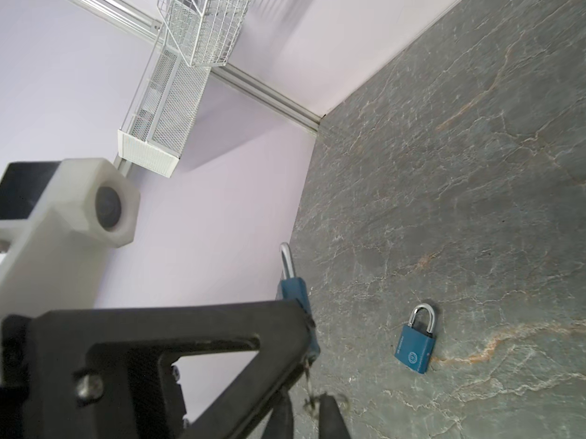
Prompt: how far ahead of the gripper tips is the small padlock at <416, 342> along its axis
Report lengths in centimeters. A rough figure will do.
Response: 18 centimeters

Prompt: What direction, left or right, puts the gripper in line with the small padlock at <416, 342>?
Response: Right

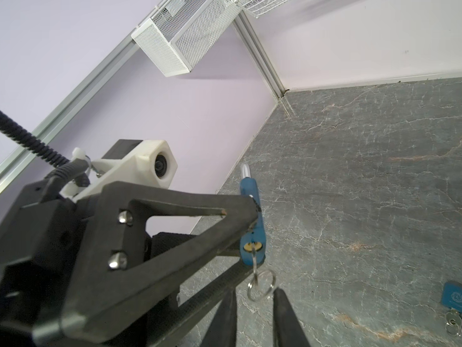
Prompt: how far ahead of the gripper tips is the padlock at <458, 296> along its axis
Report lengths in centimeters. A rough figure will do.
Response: 10 centimeters

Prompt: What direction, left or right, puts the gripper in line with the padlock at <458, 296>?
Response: Right

